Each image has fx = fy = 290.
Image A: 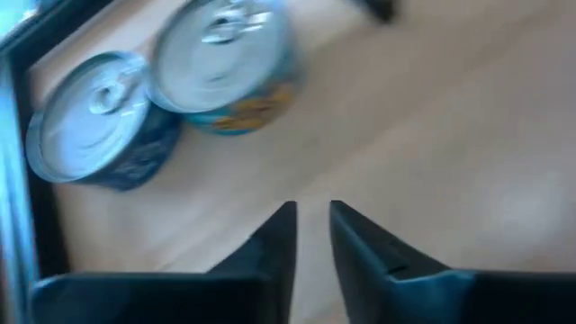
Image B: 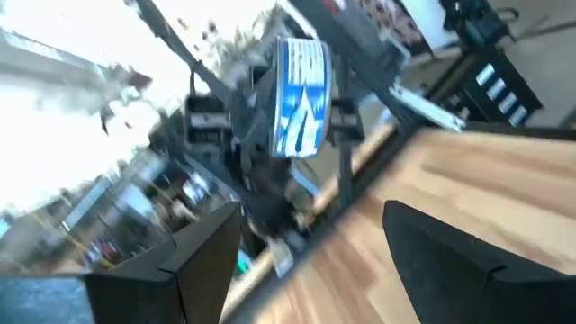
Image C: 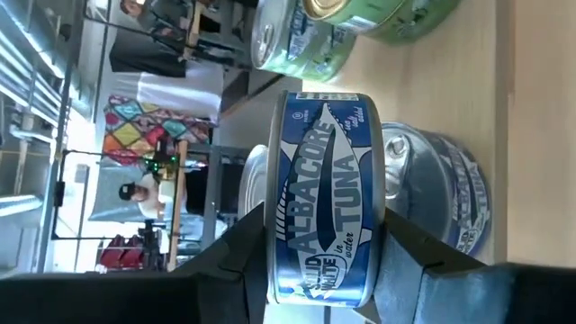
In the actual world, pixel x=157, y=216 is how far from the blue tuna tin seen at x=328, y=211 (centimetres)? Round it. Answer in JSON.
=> {"value_cm": 320}
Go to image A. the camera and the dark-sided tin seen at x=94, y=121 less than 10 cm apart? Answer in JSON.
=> {"value": false}
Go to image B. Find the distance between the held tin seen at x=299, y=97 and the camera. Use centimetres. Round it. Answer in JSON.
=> {"value_cm": 20}
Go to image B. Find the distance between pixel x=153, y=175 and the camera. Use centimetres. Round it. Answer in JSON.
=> {"value_cm": 392}
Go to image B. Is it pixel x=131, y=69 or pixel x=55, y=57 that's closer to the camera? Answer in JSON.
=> {"value": "pixel x=55, y=57"}
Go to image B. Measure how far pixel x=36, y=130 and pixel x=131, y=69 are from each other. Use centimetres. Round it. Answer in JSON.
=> {"value_cm": 123}
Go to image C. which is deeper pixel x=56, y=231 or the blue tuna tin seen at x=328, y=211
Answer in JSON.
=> {"value": "pixel x=56, y=231"}
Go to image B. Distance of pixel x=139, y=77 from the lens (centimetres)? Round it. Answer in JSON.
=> {"value_cm": 351}
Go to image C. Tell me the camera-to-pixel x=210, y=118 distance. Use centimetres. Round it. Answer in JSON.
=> {"value_cm": 482}
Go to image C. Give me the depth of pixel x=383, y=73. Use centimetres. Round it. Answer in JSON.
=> {"value_cm": 21}
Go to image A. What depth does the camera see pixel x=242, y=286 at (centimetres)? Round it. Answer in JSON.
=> {"value_cm": 3}
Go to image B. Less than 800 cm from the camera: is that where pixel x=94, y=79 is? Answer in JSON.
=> {"value": true}
